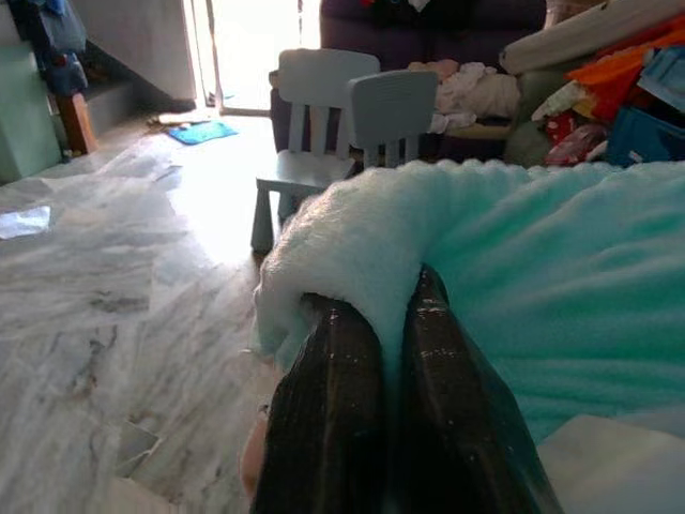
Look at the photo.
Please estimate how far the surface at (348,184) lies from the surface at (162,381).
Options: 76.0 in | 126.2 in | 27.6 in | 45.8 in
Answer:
45.8 in
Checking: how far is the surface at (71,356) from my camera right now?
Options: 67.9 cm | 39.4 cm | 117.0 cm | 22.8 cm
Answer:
117.0 cm
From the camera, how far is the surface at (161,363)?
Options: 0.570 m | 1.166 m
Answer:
1.166 m
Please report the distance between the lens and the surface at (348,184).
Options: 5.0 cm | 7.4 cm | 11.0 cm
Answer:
11.0 cm
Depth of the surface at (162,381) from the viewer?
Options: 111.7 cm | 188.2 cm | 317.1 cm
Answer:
111.7 cm
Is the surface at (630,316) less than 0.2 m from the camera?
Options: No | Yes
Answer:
Yes
